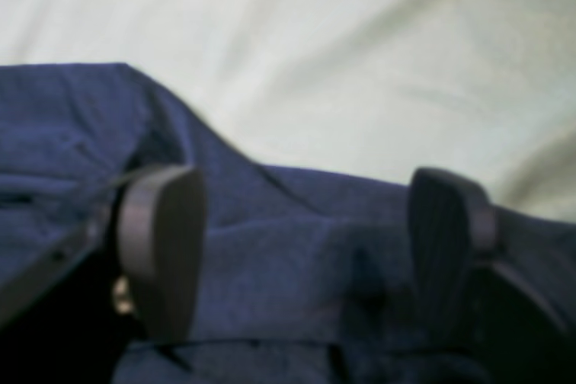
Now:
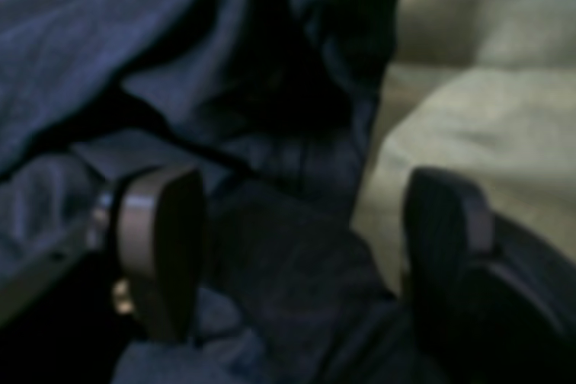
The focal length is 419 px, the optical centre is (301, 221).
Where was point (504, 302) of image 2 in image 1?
on the gripper
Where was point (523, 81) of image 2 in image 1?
out of view
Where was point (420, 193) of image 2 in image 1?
on the gripper
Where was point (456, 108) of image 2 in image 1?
out of view
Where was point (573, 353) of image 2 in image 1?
on the gripper
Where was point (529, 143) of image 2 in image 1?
out of view
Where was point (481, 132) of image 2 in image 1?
out of view
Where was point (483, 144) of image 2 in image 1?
out of view
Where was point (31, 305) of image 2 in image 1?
on the gripper
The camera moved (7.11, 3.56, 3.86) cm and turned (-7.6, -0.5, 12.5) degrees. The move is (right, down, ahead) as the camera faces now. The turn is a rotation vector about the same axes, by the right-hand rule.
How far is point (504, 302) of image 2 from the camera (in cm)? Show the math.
Same point in image 1: it moves with the camera, so can't triangulate
Depth by eye: about 7.1 cm
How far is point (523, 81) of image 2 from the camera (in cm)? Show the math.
Same point in image 1: out of view, so can't triangulate
Depth by eye: about 11.1 cm
